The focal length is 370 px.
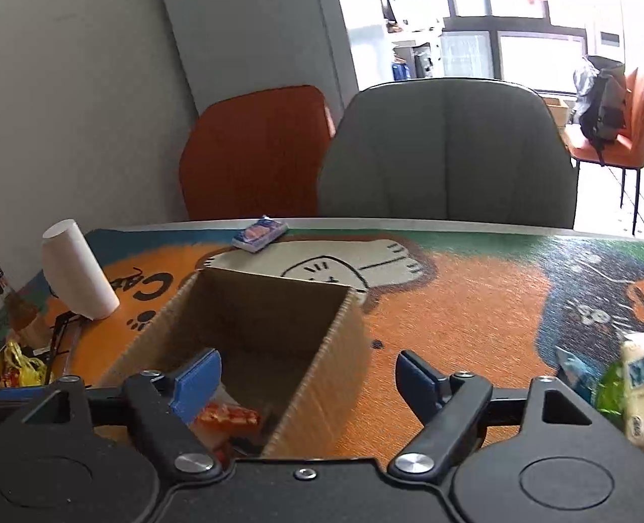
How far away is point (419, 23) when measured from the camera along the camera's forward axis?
7.763ft

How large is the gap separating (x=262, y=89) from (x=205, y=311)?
31.23 inches

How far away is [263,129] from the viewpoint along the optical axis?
0.893m

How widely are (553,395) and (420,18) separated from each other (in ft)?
10.064

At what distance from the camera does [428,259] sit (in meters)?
0.446

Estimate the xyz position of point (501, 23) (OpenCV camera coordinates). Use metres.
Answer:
(1.413, -1.837, 2.234)

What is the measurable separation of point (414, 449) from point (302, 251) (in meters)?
0.454

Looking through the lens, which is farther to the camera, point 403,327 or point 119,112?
point 119,112

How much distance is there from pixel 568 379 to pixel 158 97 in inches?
44.17

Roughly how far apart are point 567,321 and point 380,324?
19.8cm

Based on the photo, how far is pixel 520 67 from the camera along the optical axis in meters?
2.407

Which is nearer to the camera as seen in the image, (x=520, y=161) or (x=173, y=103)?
(x=520, y=161)

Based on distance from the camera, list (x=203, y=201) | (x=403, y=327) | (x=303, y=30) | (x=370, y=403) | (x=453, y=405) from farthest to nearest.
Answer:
(x=203, y=201) → (x=303, y=30) → (x=403, y=327) → (x=370, y=403) → (x=453, y=405)

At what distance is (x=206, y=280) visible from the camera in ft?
1.106

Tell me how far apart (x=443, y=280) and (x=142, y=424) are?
1.259 ft

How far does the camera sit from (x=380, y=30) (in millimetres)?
1045

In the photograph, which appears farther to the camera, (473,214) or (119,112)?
(119,112)

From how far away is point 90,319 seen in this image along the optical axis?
1.509ft

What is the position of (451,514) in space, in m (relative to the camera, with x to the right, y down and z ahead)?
(0.020, 0.038, 0.045)

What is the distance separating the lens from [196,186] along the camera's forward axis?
0.950 meters

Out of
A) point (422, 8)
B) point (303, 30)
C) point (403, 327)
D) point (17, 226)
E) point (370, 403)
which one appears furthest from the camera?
point (422, 8)

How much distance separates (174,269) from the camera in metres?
0.536

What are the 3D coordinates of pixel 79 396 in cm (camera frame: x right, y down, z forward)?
(-5.7, 3.2, 7.2)
